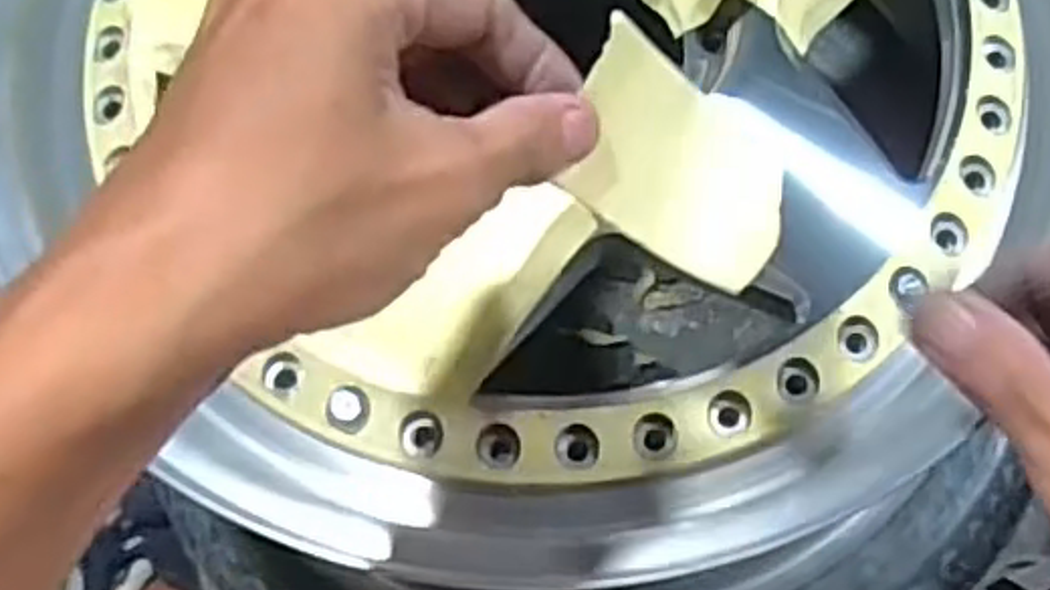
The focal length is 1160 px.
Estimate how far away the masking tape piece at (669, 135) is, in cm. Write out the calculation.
Edges: (583, 87), (778, 241)
Actual span ~ 7.0 cm
Apparent span = sqrt((778 - 583)**2 + (241 - 87)**2) = 248 px
Depth = focal length * actual span / apparent span = 1160 * 7.0 / 248 = 32.7 cm
